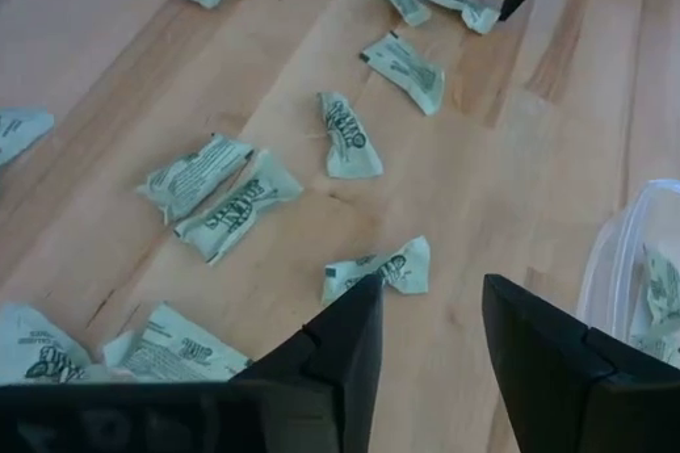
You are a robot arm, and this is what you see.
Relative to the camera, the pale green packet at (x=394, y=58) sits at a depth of 0.273 metres.
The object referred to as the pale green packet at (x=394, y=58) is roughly 0.057 metres long.
